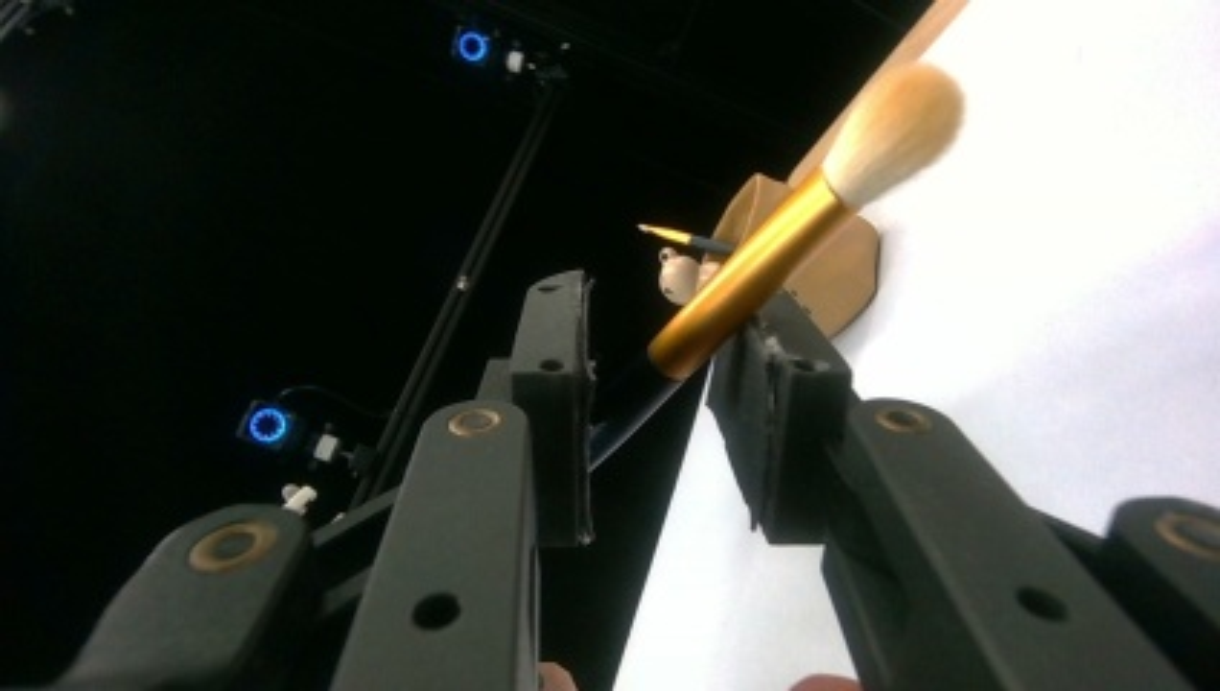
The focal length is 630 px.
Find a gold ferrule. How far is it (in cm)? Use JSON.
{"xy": [809, 214], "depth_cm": 8.5}
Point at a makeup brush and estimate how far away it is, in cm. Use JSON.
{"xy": [913, 131], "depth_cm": 7.3}
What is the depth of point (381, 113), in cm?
118.8
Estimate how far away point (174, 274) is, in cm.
106.1
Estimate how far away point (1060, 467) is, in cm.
17.5
